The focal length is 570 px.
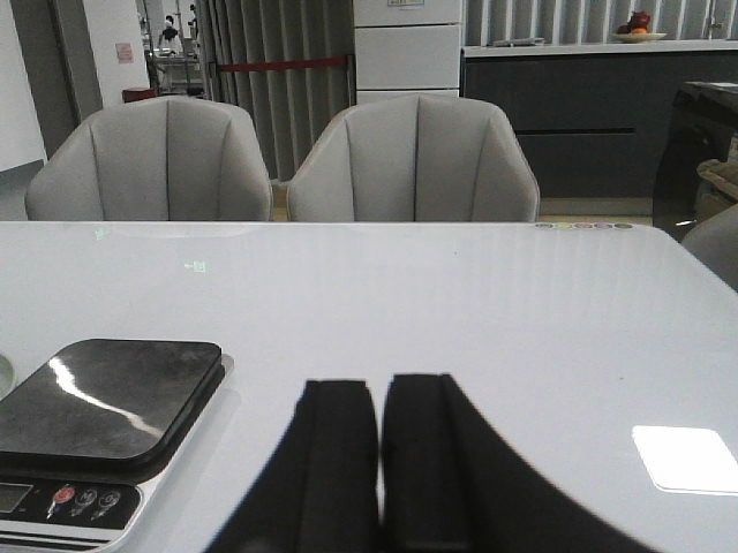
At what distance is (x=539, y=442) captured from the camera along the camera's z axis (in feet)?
1.331

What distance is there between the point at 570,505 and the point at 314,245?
0.739m

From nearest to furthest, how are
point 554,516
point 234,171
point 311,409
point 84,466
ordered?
point 554,516 < point 311,409 < point 84,466 < point 234,171

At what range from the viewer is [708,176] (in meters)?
1.514

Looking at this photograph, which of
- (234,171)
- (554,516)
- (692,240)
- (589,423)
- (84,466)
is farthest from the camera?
(234,171)

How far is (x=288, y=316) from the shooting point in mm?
599

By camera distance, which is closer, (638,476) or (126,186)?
(638,476)

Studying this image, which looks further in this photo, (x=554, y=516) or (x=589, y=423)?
(x=589, y=423)

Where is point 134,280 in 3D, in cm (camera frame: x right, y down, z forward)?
(-28.5, 2.1, 70.3)

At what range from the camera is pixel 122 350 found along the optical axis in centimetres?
46.6

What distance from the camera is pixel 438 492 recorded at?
81 millimetres

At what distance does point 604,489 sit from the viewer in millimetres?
363

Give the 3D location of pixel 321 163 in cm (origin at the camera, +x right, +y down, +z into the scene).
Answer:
(-8.9, -19.9, 112.9)

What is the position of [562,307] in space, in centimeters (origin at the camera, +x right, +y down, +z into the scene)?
(20.7, 4.6, 60.0)

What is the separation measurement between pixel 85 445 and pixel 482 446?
0.346 meters

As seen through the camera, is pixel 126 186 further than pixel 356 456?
Yes

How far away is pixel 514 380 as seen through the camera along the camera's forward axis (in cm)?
47.6

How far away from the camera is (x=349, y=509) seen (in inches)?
2.92

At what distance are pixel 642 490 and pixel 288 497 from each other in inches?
14.17

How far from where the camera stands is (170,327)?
58.5cm

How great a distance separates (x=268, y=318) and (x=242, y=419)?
0.171 meters

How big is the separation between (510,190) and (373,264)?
1.363 ft

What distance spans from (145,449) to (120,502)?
0.033 metres
